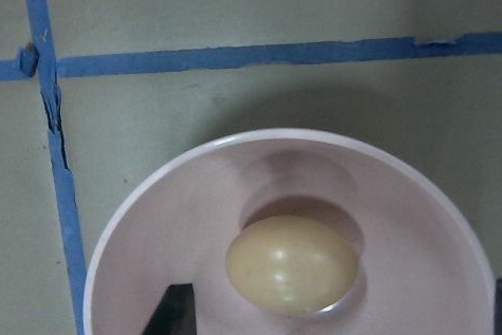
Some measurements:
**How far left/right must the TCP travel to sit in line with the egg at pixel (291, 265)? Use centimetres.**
left 1.8 cm

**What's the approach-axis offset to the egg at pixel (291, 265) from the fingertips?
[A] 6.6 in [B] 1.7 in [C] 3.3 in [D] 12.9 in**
B

